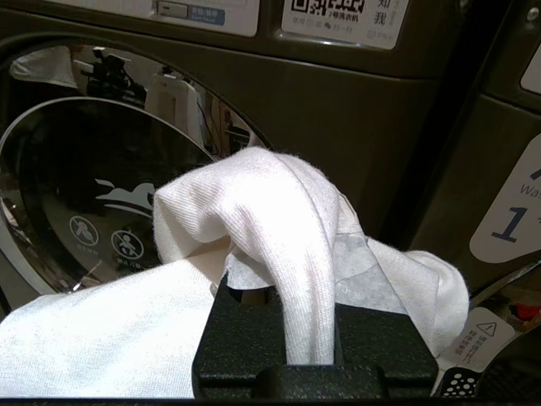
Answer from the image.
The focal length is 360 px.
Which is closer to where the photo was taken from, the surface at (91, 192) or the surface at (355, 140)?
the surface at (355, 140)
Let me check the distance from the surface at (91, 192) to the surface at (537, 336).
roughly 581 mm
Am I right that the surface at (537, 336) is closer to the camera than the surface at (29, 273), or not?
yes
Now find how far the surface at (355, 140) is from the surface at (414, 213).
roughly 126 mm
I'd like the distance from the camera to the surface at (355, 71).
roughly 330 mm
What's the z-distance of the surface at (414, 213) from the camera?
roughly 427 mm
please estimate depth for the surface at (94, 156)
roughly 462 mm
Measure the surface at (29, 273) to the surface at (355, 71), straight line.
roughly 618 mm
